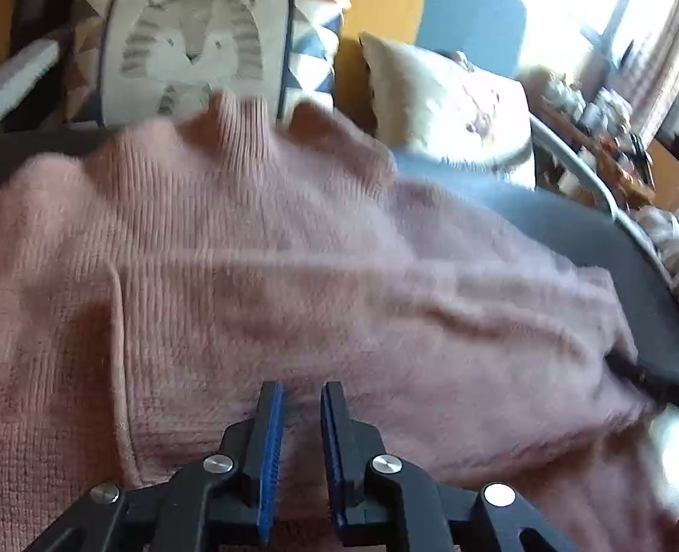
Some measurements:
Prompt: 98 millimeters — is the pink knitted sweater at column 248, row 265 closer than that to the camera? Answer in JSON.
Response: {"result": false}

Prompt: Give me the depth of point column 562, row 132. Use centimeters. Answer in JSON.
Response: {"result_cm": 116.5}

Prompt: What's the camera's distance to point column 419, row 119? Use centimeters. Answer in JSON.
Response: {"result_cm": 68.8}

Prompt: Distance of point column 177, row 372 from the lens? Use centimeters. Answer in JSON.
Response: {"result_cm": 12.5}

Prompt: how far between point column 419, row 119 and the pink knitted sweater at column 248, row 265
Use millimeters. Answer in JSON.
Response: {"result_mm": 647}

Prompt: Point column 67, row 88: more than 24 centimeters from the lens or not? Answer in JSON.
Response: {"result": true}

